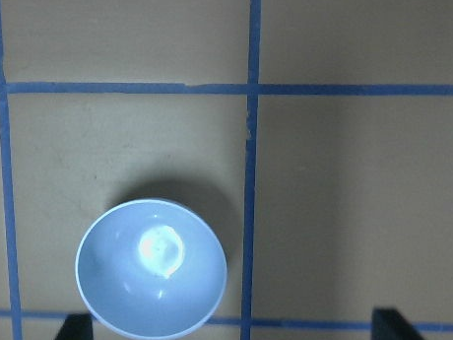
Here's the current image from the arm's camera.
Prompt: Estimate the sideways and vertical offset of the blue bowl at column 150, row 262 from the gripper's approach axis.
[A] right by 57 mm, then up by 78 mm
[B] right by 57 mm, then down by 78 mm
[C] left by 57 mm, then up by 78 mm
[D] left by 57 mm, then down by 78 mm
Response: D

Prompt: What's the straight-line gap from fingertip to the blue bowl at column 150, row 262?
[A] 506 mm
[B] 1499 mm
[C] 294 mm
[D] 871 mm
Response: C

